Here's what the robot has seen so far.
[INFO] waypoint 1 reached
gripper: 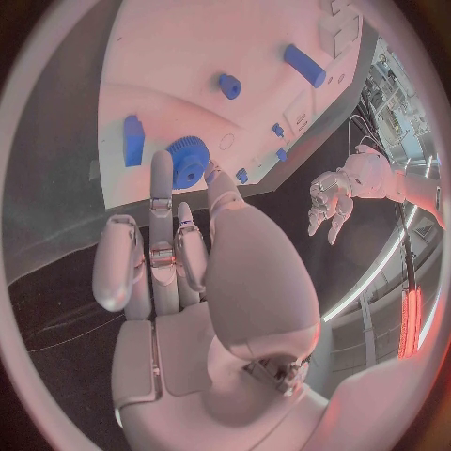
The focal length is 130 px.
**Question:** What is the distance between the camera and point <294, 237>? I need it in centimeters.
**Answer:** ~93.2 centimeters

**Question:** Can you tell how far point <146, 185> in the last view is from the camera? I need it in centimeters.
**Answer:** ~13.5 centimeters

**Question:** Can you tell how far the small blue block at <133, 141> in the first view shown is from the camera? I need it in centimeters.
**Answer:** ~6.3 centimeters

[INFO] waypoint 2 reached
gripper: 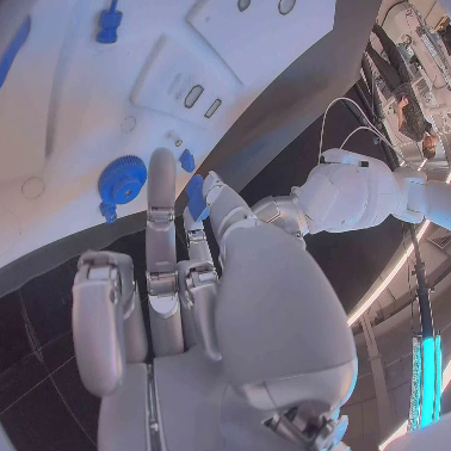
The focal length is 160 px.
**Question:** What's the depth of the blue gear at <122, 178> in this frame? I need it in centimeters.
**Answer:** ~16.0 centimeters

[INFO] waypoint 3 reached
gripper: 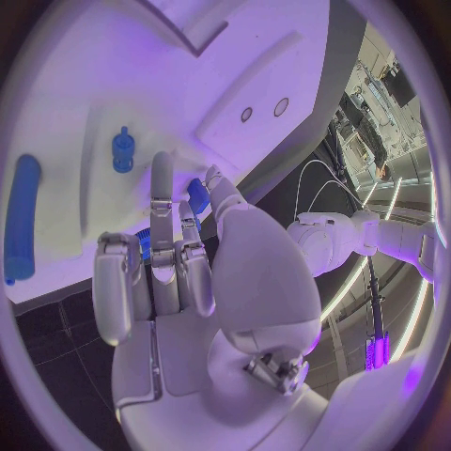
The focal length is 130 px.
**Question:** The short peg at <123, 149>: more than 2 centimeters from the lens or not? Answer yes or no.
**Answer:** yes

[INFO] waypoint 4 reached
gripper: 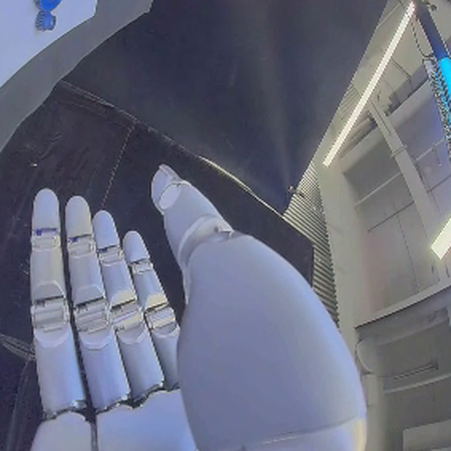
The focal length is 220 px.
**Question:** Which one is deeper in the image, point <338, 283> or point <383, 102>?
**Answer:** point <383, 102>

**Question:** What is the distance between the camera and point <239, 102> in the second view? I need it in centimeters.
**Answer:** ~20.7 centimeters

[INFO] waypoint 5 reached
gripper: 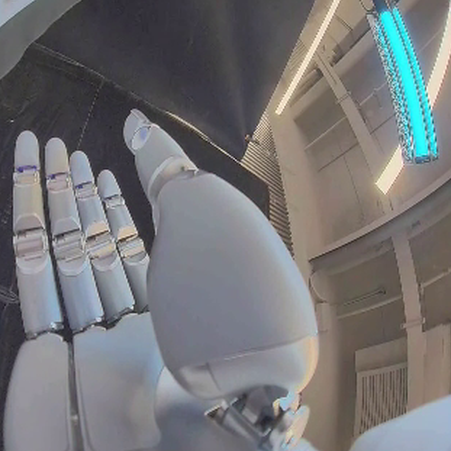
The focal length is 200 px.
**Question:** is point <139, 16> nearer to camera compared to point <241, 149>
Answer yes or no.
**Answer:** yes

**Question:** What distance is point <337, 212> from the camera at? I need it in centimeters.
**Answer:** ~235.0 centimeters

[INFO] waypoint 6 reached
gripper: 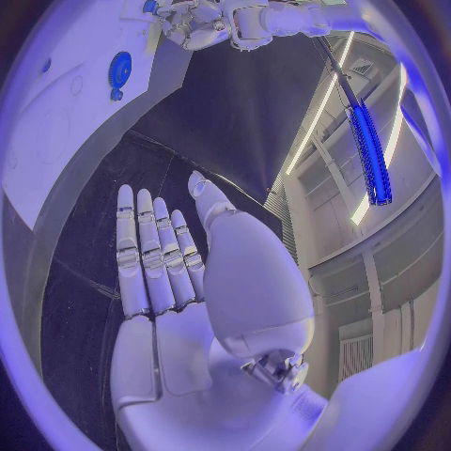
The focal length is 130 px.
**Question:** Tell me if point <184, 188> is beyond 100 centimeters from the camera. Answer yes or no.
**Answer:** no

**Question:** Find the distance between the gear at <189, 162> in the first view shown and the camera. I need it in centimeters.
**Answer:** ~11.9 centimeters

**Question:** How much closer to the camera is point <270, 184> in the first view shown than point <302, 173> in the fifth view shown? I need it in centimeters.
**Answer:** 176.7 centimeters

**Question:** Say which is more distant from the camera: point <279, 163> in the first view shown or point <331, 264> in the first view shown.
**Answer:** point <331, 264> in the first view shown

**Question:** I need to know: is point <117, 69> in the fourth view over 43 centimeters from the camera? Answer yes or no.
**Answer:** yes

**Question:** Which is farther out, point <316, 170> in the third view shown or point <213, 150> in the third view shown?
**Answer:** point <316, 170> in the third view shown

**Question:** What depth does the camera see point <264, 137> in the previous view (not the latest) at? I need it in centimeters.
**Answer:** ~181.6 centimeters

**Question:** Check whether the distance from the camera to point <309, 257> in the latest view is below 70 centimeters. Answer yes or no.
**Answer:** no

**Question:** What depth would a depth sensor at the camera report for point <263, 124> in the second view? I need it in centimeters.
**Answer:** ~32.0 centimeters

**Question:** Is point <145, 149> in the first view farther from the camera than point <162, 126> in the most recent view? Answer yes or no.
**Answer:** no

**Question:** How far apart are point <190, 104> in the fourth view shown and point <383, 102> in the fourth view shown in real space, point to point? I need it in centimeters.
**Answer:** ~318.1 centimeters

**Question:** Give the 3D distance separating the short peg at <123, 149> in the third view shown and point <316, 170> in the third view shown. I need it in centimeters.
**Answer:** ~77.6 centimeters

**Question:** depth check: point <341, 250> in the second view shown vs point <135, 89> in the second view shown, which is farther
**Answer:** point <341, 250> in the second view shown

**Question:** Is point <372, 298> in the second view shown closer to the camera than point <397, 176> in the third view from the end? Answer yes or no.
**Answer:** yes

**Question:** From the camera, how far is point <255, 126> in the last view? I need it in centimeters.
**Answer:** ~95.6 centimeters

